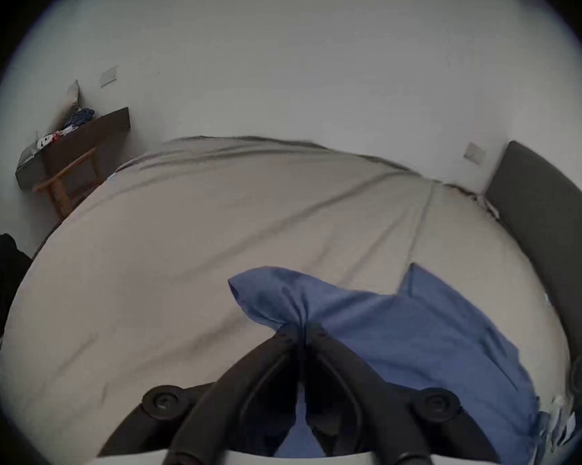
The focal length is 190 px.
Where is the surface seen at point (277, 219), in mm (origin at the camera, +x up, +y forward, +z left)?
(27, 393, 27)

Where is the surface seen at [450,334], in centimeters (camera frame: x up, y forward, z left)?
(-16.9, 21.7, -26.5)

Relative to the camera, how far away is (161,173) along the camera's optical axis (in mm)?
500

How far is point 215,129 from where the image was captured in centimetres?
81.9

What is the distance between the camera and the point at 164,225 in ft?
1.112

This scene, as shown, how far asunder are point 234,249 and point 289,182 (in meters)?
0.276

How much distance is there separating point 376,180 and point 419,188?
0.250 metres

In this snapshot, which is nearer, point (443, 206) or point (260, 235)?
point (260, 235)

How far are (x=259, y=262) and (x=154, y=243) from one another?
0.204m

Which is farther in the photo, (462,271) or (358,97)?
(358,97)

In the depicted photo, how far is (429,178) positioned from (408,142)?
0.831 feet

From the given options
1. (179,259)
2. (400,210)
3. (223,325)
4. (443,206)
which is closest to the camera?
(223,325)

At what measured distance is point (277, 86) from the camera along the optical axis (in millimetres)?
681

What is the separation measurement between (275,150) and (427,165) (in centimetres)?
78.5

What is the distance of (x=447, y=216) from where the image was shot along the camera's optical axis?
1.832 feet

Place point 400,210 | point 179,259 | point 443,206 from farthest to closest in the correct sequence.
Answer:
point 443,206 → point 400,210 → point 179,259

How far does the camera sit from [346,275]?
30.6cm

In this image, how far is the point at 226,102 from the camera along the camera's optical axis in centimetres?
73.2

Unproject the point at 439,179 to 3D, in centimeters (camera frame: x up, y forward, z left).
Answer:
(31.3, 84.8, -82.9)

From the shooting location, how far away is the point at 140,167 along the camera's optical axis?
53.5 cm

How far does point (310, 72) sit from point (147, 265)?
2.855 ft

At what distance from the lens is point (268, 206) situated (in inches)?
16.75
